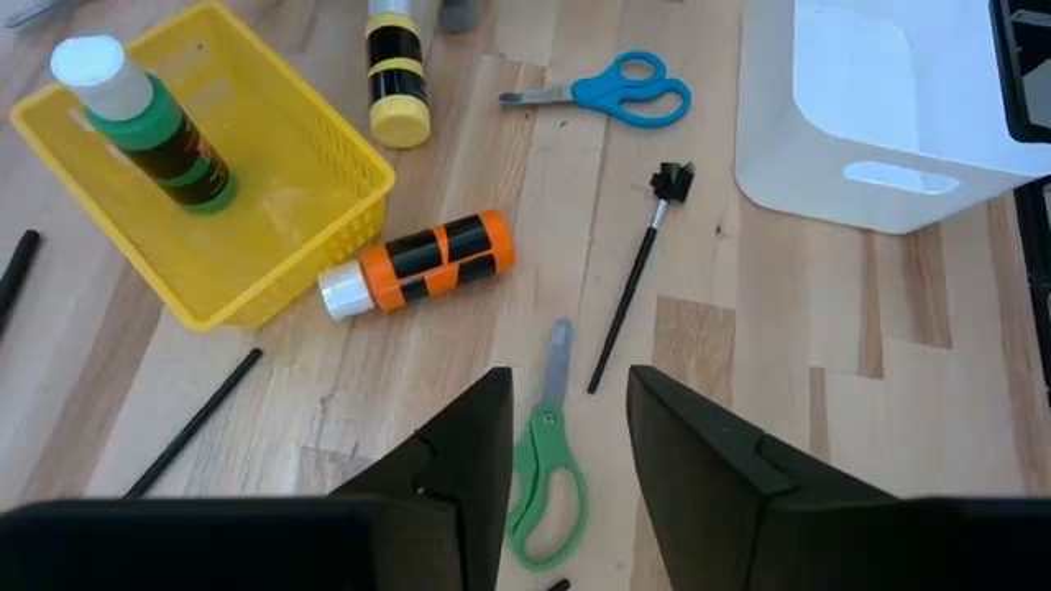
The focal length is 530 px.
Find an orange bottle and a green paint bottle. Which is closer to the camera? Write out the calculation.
Orange bottle: at (424, 263), depth ~ 26.5 cm
Green paint bottle: at (137, 115), depth ~ 22.6 cm
Depths: 22.6 < 26.5
Answer: green paint bottle
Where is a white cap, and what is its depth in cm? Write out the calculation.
Position in the image: (110, 84)
Endpoints: (78, 100), (126, 52)
Apparent size = sqrt((126 - 78)**2 + (100 - 52)**2) = 68 px
True size ~ 2.7 cm
Depth = focal length * true size / apparent size = 530 * 2.7 / 68 = 21.0 cm
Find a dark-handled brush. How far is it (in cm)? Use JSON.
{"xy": [674, 181], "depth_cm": 32.4}
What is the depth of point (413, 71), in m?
0.31
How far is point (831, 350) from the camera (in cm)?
30.1
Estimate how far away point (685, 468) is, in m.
0.08
